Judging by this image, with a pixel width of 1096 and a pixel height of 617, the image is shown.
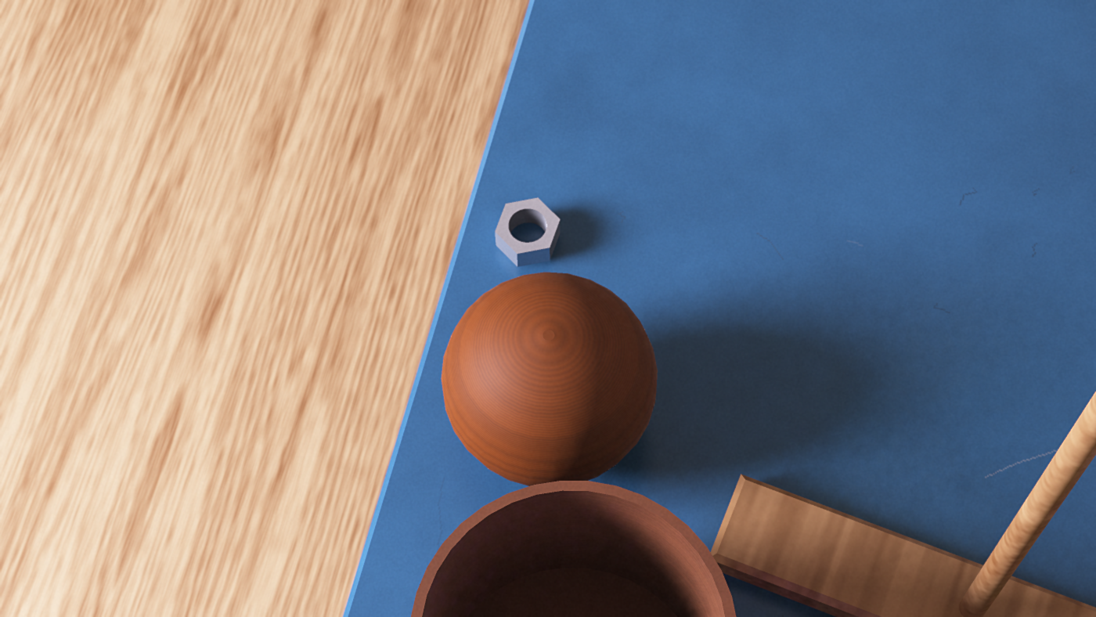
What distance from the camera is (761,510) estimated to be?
1.981 feet

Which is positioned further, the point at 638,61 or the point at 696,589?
the point at 638,61

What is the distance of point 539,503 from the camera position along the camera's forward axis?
1.794 ft

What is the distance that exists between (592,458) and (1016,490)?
0.467 feet

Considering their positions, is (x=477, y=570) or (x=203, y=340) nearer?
(x=477, y=570)

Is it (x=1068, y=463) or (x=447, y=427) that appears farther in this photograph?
(x=447, y=427)

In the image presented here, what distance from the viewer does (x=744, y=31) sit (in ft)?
2.273

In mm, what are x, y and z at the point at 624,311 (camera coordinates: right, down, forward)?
(23, 1, 588)

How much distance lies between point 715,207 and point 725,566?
13.0 cm

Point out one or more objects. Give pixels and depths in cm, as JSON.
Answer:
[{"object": "nut", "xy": [524, 215], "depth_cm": 65.6}]

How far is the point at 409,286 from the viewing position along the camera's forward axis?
1549mm

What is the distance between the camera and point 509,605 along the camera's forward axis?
0.600m

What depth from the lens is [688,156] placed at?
2.202 feet

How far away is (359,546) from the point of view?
1458 millimetres

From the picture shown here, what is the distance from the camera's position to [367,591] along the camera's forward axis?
60.6 centimetres

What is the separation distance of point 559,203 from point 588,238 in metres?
0.016

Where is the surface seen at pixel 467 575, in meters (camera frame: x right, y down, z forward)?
(-0.023, 0.078, 0.567)

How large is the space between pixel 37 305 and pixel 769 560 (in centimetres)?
106.3
